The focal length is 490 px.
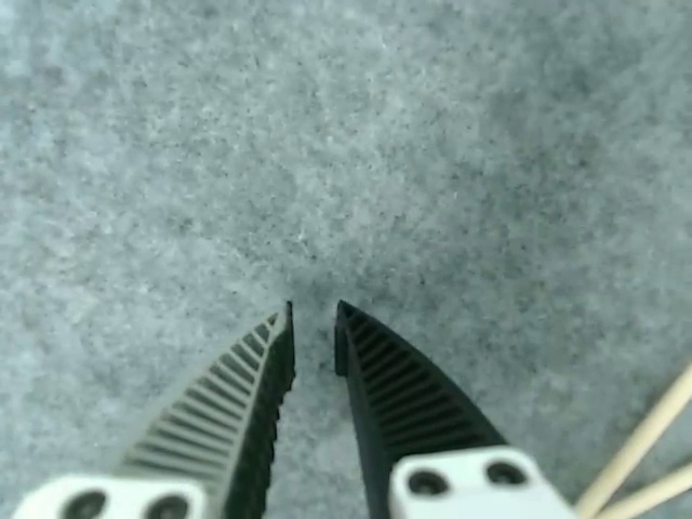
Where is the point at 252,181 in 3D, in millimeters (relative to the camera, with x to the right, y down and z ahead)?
(-23, -20, 123)

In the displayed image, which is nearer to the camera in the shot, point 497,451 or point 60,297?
point 497,451

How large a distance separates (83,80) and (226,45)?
0.112ft

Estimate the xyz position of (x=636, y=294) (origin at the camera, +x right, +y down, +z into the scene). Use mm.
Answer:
(84, 9, 141)

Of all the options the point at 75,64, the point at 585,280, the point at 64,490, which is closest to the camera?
the point at 64,490

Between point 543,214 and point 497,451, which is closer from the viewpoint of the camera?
point 497,451

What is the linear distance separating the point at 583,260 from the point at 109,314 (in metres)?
0.13

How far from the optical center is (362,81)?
120 millimetres

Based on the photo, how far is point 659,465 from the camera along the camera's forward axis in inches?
6.09

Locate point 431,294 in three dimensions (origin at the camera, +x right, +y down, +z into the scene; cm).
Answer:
(2.4, 0.9, 13.4)

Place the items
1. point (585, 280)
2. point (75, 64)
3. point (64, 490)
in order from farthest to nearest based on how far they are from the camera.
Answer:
point (585, 280) > point (75, 64) > point (64, 490)

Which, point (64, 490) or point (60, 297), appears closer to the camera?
point (64, 490)

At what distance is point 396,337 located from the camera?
111 mm

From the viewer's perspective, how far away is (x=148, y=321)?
0.418 feet

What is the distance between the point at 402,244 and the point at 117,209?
0.238 feet

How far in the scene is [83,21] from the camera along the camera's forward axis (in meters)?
0.11

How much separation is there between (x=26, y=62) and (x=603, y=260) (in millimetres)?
155

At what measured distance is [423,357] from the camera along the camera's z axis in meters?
0.10

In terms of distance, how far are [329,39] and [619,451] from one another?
0.15 metres

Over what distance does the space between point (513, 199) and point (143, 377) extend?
0.359 ft

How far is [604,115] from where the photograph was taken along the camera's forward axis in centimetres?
12.9

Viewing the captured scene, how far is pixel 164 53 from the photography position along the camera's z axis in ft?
0.38

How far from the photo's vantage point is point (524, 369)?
0.14 metres
